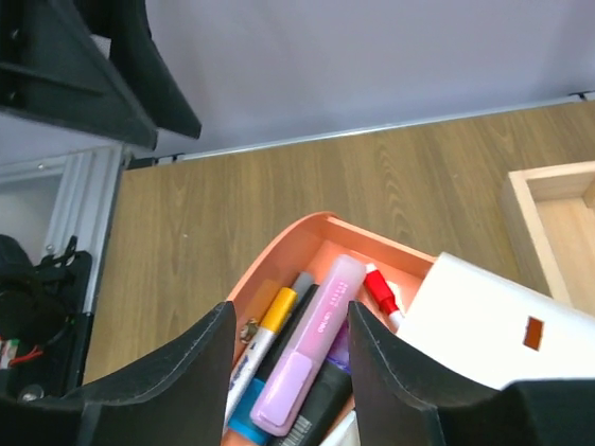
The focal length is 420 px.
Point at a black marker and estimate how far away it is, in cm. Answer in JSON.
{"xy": [304, 440], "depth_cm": 23.3}
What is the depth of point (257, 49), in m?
0.517
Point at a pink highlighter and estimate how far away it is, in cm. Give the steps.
Pixel: (310, 360)
Opposite edges: (265, 429), (352, 257)
Size in pixels = sqrt((352 - 265)^2 + (429 - 257)^2) = 193 px
Real size: about 11.8 cm
Distance from the camera = focal length * real size / size in pixels = 420 * 11.8 / 193 = 25.7 cm
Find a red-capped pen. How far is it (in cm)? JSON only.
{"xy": [382, 295], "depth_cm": 26.8}
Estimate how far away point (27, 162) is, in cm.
65.8
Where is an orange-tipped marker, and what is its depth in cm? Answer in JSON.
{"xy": [267, 328], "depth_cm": 25.9}
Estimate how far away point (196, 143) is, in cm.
63.7
